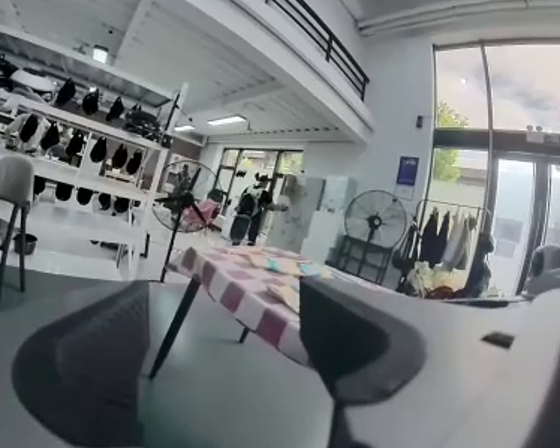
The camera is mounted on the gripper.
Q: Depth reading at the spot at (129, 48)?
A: 2.1 meters
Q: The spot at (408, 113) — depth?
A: 3.4 meters
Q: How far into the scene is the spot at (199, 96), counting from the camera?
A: 3.6 meters
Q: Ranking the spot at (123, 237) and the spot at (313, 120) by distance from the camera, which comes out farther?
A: the spot at (313, 120)
